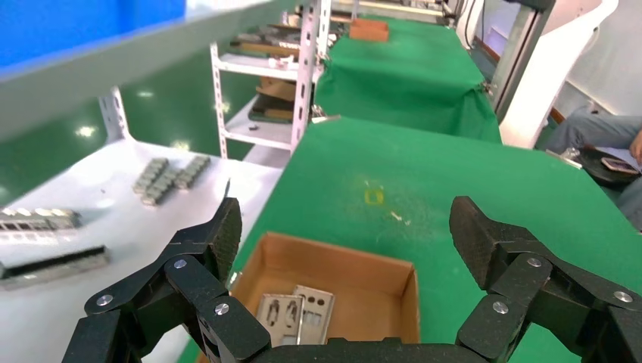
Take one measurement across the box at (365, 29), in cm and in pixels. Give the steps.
Real span ≈ 17.7 cm
Opposite edges: (350, 28), (388, 32)
Apparent span = √((388 - 350)² + (32 - 28)²) = 38 px
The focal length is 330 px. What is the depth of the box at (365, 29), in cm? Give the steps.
Distance = focal length · real span / apparent span = 330 · 17.7 / 38 = 153.7 cm
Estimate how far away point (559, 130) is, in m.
1.81
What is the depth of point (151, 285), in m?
0.10
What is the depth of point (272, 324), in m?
0.34
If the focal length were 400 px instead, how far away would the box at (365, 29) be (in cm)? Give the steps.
Distance = focal length · real span / apparent span = 400 · 17.7 / 38 = 186.3 cm
